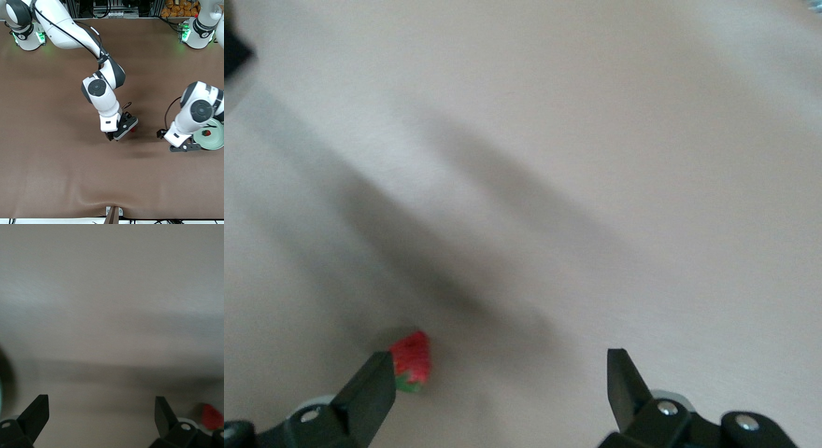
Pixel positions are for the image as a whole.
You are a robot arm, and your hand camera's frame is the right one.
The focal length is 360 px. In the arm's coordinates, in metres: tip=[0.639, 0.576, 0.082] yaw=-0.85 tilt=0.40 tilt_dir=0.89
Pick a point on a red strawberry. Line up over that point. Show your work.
Red strawberry: at (412, 358)
Going straight down, the gripper lands at: (516, 348)
Gap right in the image ≈ -0.066 m
Gap up in the image ≈ -0.005 m
Image right, in the arm's axes = (cos(yaw), sin(yaw)) = (cos(-0.85), sin(-0.85)) = (0.660, -0.751)
Image up, in the arm's axes = (-sin(yaw), cos(yaw)) = (0.751, 0.660)
Move = gap right × image right + gap up × image up = -0.066 × (0.660, -0.751) + (-0.005) × (0.751, 0.660) = (-0.047, 0.046) m
New position = tip + move = (0.639, 0.576) + (-0.047, 0.046) = (0.592, 0.622) m
Length of the move = √((-0.047)² + 0.046²) = 0.066 m
Lined up before the move (within 0.02 m)? 0.066 ≥ 0.02, so no
